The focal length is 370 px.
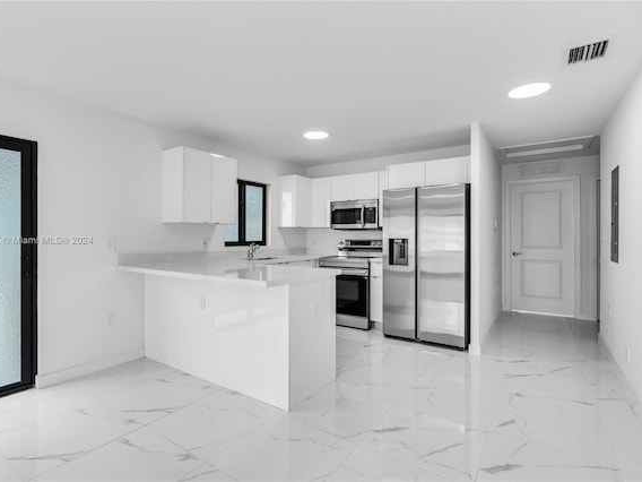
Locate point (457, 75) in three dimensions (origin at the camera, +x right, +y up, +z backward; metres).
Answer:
(0.93, 1.14, -2.59)

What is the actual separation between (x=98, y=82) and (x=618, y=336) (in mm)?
4600

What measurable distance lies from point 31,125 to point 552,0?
11.2 feet

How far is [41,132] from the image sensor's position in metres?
2.79

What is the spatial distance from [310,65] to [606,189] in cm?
319

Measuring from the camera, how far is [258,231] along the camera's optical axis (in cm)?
504

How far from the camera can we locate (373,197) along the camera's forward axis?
486cm

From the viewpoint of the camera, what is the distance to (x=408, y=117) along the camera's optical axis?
3480 millimetres

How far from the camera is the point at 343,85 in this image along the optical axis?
2744mm

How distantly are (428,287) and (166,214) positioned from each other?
2.81 meters

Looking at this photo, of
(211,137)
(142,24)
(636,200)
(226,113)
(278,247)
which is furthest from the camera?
(278,247)

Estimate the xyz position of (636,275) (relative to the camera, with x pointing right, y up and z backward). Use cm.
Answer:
(214, -23, -260)

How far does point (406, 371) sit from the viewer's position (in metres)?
3.21

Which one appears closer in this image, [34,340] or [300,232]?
[34,340]

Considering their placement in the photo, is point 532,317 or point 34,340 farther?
point 532,317

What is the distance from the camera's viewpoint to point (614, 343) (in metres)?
3.40

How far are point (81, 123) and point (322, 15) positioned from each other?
2320mm

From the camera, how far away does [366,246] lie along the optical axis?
16.8ft

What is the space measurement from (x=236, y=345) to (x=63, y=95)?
2.39m

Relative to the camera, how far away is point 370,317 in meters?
4.67

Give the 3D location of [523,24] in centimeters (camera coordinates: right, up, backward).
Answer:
(106, 113, -199)

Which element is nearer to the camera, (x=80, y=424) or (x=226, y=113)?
(x=80, y=424)

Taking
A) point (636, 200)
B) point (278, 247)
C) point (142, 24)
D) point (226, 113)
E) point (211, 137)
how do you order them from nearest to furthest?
point (142, 24), point (636, 200), point (226, 113), point (211, 137), point (278, 247)
